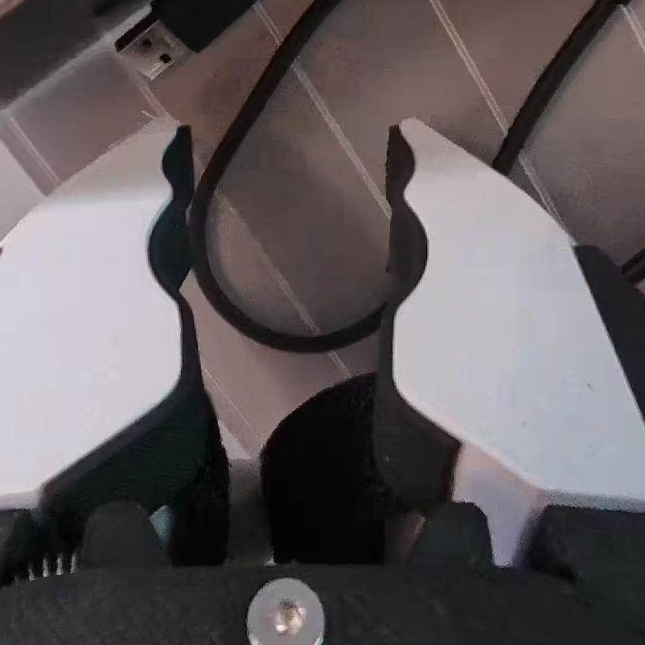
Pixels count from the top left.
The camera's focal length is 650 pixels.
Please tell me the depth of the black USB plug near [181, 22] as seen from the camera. about 12.8 cm
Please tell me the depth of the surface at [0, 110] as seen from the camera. about 14.9 cm
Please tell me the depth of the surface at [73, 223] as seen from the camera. about 9.4 cm
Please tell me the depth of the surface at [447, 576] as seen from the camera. about 5.9 cm
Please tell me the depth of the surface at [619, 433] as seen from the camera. about 7.3 cm
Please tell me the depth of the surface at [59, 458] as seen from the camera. about 6.9 cm
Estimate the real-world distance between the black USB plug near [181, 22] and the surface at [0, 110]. about 5.5 cm
